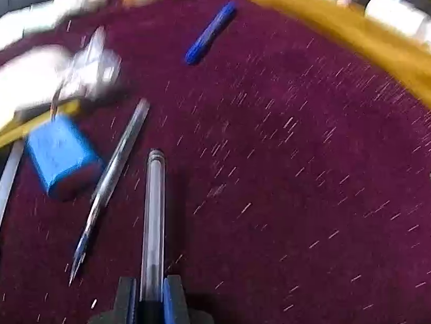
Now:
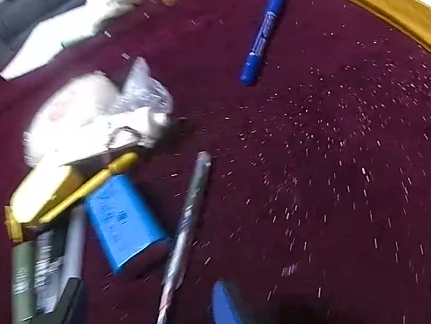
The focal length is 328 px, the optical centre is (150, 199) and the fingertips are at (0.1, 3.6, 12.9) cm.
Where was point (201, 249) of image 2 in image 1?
[132, 175]
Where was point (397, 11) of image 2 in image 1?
[333, 22]
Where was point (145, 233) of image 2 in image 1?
[80, 155]
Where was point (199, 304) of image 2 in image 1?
[126, 219]
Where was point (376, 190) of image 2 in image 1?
[301, 135]
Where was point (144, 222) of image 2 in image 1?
[80, 148]
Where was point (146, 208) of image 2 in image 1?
[83, 139]
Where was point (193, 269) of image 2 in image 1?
[122, 190]
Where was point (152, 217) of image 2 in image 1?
[88, 147]
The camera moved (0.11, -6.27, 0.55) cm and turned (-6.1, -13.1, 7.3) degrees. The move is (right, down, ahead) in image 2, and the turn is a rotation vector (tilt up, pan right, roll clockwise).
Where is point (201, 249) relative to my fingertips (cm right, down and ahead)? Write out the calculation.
In image 1: (132, 175)
Lens distortion: small
Without the rotation = (132, 175) rotated by (6.1, 13.1, -7.3) degrees = (202, 137)
Shift in y = 137 − 249 = -112 px
Pixels from centre = 137 − 199 = -62 px
Depth = (focal length × move down − pixels from centre × move ahead) / shift = (328 × (-6.27) − (-62) × 0.55) / (-112) = (-2056.56 − (-34.1)) / (-112) = -2022.46 / (-112) = 18.1 cm
Right of the camera = (x − centre x) × depth / focal length = (201 − 150) × 18.1 / 328 = 2.8 cm
Down from the camera = (y − centre y) × depth / focal length = (249 − 199) × 18.1 / 328 = 2.8 cm
From the fingertips = (right, down, depth) − fingertips = (2.8, 2.8, 18.1) − (0.1, 3.6, 12.9) = (2.7, -0.8, 5.2) cm
Between the fingers? no
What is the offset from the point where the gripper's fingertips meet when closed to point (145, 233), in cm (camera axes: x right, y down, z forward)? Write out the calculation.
In image 1: (80, 155)
Lens distortion: small
Without the rotation = (80, 155) rotated by (6.1, 13.1, -7.3) degrees = (148, 125)
Shift in y = 125 − 233 = -108 px
Pixels from centre = 125 − 199 = -74 px
Depth = (focal length × move down − pixels from centre × move ahead) / shift = (328 × (-6.27) − (-74) × 0.55) / (-108) = (-2056.56 − (-40.7)) / (-108) = -2015.86 / (-108) = 18.7 cm
Right of the camera = (x − centre x) × depth / focal length = (145 − 150) × 18.7 / 328 = -0.3 cm
Down from the camera = (y − centre y) × depth / focal length = (233 − 199) × 18.7 / 328 = 1.9 cm
From the fingertips = (right, down, depth) − fingertips = (-0.3, 1.9, 18.7) − (0.1, 3.6, 12.9) = (-0.4, -1.7, 5.8) cm
Between the fingers? no
